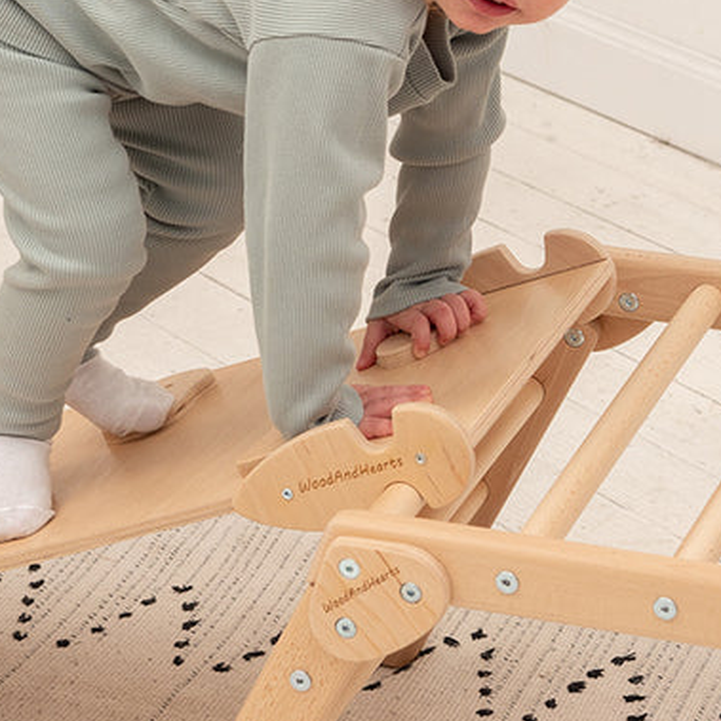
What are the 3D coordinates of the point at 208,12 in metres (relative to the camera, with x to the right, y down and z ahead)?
(-0.10, -0.24, 1.27)

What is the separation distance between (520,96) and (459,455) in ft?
5.32

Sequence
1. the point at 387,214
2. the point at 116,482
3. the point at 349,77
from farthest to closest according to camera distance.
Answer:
the point at 387,214 > the point at 116,482 > the point at 349,77

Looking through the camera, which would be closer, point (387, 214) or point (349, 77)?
point (349, 77)

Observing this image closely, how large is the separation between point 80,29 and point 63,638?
56cm

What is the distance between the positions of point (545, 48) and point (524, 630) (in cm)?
133

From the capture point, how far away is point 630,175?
2494 mm

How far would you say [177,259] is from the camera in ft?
5.01

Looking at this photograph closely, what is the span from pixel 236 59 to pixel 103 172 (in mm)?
126

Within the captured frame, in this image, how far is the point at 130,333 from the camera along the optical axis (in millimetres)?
2104

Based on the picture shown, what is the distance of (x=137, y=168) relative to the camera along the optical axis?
1.46 metres

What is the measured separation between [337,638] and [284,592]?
53 centimetres

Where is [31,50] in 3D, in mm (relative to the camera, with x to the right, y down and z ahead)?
(-231, -218, 1333)

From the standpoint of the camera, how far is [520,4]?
1.21 m

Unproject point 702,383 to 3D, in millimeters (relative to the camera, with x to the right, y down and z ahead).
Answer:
(368, 25, 1992)

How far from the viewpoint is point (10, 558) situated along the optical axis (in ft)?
4.36

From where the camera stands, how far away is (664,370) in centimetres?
138

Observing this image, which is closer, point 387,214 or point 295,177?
point 295,177

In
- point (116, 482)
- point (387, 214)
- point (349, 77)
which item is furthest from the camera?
point (387, 214)

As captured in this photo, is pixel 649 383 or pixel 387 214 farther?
pixel 387 214

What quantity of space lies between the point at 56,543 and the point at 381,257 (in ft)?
3.27

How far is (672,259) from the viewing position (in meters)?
1.49

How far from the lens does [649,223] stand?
7.75ft
